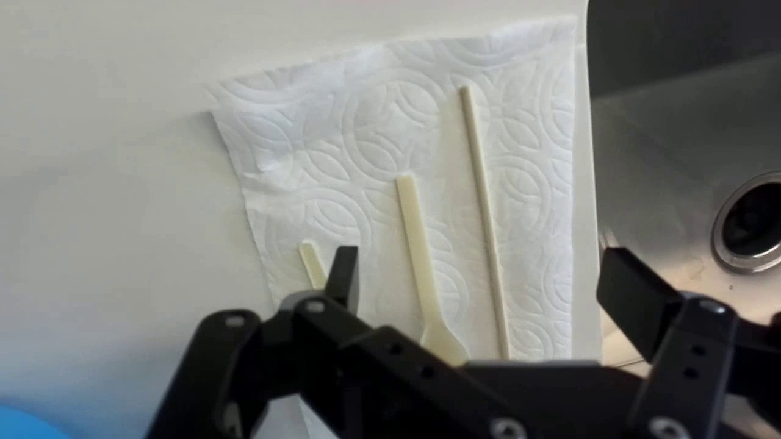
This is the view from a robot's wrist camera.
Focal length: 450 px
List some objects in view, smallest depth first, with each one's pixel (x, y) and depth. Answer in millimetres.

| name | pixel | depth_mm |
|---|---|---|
| white paper towel | [317, 150] | 230 |
| thin beige stick | [309, 252] | 247 |
| cream plastic spoon | [437, 337] | 280 |
| stainless steel sink | [686, 94] | 425 |

